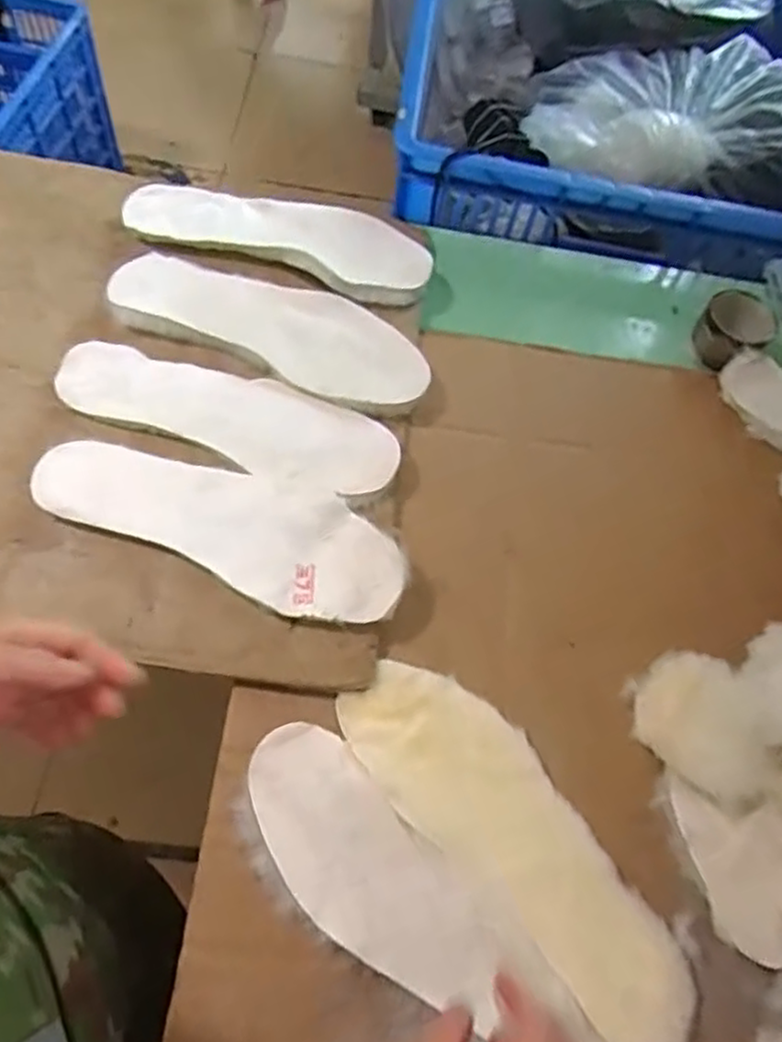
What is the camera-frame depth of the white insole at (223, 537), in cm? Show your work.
Edges: (29, 487), (408, 579)
Real size parallel to the image plane ≈ 28.5 cm
Size in pixels = sqrt((408 - 29)^2 + (579 - 487)^2) = 390 px
Focal length ≈ 730 px
Distance = focal length * real size / size in pixels = 730 * 28.5 / 390 = 53.3 cm
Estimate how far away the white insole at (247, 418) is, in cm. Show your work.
Edges: (63, 358), (395, 477)
Real size parallel to the image plane ≈ 28.2 cm
Size in pixels = sqrt((395 - 63)^2 + (477 - 358)^2) = 353 px
Distance = focal length * real size / size in pixels = 730 * 28.2 / 353 = 58.3 cm
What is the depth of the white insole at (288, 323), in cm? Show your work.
Edges: (117, 269), (430, 386)
Real size parallel to the image plane ≈ 28.4 cm
Size in pixels = sqrt((430 - 117)^2 + (386 - 269)^2) = 334 px
Distance = focal length * real size / size in pixels = 730 * 28.4 / 334 = 62.1 cm
